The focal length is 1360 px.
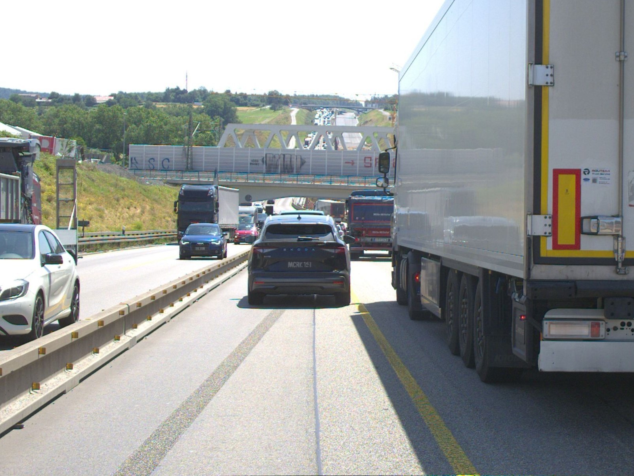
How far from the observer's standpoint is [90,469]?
8127 millimetres

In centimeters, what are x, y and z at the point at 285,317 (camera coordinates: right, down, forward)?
(-48, 119, 2049)

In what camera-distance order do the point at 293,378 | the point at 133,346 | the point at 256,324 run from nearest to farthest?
the point at 293,378
the point at 133,346
the point at 256,324

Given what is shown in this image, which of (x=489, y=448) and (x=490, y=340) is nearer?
(x=489, y=448)

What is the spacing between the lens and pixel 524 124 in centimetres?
1012

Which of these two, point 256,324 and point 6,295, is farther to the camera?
point 256,324

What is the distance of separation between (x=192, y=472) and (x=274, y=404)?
2871 millimetres

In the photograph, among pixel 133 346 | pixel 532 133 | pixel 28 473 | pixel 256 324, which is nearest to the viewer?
pixel 28 473

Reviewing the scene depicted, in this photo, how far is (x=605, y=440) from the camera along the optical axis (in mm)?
9426

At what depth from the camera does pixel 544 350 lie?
31.4 ft

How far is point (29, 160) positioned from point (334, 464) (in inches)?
1050

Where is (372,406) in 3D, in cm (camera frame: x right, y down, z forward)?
(45, 135, 1096)

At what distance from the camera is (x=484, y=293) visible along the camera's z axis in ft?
43.3

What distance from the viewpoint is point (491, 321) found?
13.0 metres

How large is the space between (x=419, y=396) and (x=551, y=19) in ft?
12.4

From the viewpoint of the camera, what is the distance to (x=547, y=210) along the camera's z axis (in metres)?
9.09

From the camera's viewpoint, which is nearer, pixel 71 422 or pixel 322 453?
pixel 322 453

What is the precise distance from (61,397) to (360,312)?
1152 centimetres

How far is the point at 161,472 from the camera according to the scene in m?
8.11

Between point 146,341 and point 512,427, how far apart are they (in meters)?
7.07

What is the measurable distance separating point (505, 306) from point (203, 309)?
1122 cm

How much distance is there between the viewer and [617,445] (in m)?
9.26

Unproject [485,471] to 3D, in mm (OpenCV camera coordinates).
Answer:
(1033, 1418, 8322)
